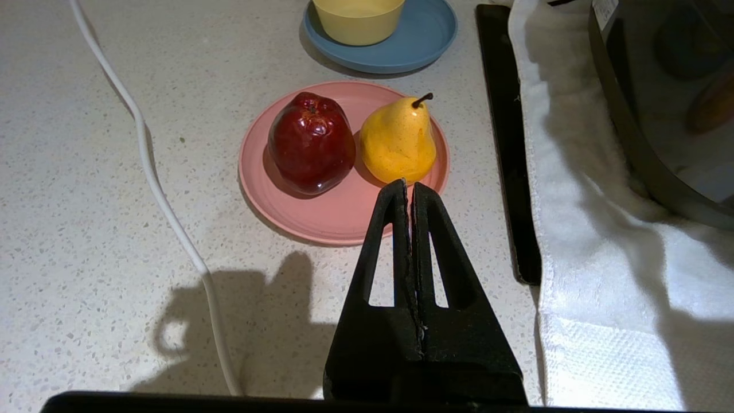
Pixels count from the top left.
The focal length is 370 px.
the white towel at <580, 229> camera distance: 13.6 inches
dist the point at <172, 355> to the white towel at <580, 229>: 14.1 inches
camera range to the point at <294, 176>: 12.0 inches
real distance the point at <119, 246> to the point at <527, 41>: 20.8 inches
